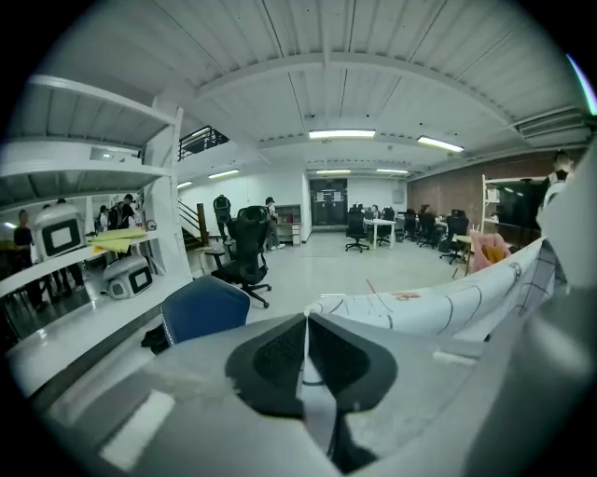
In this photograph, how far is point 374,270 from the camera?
2.408 m

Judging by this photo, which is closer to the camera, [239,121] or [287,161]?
[239,121]

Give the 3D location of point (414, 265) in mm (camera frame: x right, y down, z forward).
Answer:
(2277, 497, 2386)

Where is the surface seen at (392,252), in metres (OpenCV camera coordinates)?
(2.309, 0.270, 3.248)

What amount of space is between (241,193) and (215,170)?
46.66 inches

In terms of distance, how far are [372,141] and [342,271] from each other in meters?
2.927

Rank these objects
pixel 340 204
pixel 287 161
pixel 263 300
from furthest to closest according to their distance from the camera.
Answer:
1. pixel 340 204
2. pixel 287 161
3. pixel 263 300

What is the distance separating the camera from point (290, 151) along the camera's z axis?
3470 mm

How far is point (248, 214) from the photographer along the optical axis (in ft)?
4.362

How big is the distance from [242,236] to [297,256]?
2103 millimetres

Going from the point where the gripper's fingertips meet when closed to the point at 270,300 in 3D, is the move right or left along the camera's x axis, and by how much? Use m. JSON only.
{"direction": "left", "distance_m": 0.422}

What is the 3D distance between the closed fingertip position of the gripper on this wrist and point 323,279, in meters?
2.220

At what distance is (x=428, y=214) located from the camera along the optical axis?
10.558 ft

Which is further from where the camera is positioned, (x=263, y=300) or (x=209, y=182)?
(x=209, y=182)

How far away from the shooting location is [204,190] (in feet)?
13.804

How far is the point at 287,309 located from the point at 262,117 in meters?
3.133

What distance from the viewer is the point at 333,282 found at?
84.01 inches

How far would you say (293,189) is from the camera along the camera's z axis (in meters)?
4.123

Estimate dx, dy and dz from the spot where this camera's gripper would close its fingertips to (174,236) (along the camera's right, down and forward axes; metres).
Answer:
(-1.088, -0.099, 0.843)

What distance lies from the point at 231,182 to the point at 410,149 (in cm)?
542.0

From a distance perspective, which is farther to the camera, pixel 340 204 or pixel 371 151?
pixel 340 204

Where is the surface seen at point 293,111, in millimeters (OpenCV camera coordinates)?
(-151, -2226, 1884)

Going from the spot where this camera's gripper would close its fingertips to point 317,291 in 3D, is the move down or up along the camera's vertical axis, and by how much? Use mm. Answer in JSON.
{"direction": "down", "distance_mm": 659}

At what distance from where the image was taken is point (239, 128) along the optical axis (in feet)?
7.106

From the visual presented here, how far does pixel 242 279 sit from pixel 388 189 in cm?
544.7

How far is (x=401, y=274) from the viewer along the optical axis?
2156 millimetres

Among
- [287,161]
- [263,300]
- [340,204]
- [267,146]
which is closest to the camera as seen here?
[263,300]
